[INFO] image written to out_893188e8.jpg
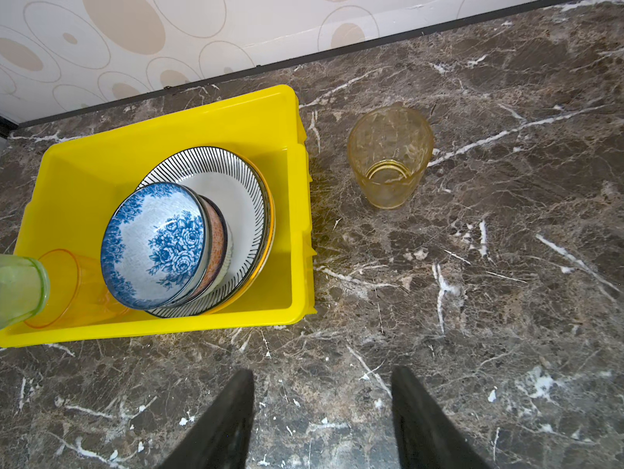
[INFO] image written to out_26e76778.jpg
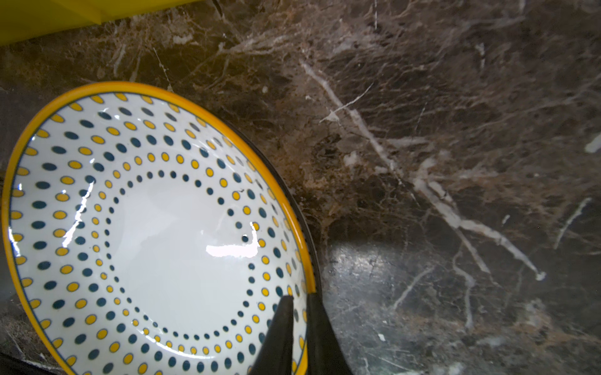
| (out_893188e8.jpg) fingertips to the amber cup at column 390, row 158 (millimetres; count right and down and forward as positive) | [93, -12, 285] |
